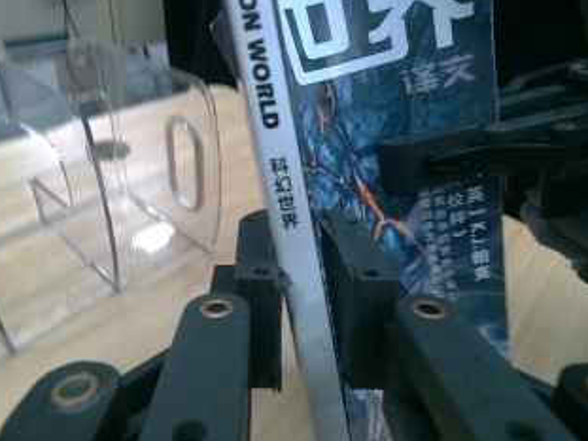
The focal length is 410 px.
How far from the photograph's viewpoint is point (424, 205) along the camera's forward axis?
19.5 centimetres

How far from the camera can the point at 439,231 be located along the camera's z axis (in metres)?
0.20

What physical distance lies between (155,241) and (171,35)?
132.2 cm

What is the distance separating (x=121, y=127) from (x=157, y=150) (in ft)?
0.16

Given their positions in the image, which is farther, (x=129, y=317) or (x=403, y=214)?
(x=129, y=317)

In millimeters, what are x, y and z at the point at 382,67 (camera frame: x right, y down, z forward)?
(35, -61, 166)

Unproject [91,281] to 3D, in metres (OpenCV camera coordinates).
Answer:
(-0.156, 0.047, 0.302)

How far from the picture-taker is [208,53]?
148.1cm

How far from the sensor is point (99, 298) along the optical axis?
291 mm

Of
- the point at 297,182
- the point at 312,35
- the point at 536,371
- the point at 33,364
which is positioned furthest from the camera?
the point at 536,371

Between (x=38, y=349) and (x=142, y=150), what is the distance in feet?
0.57

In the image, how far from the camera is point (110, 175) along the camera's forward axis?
1.313 feet

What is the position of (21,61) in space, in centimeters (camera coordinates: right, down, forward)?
(-20.0, -11.7, 28.2)

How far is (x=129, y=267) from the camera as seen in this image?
0.32 meters

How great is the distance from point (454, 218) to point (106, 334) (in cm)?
22.8

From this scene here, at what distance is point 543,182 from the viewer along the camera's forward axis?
7.30 inches

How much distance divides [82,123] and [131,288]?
0.13m

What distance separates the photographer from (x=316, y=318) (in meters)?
0.09

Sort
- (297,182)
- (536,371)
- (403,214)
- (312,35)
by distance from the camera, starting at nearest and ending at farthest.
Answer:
(297,182) → (312,35) → (403,214) → (536,371)

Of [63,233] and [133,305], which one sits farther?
[63,233]

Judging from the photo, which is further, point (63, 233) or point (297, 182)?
point (63, 233)

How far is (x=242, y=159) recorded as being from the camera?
475 millimetres

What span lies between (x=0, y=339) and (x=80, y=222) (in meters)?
0.13
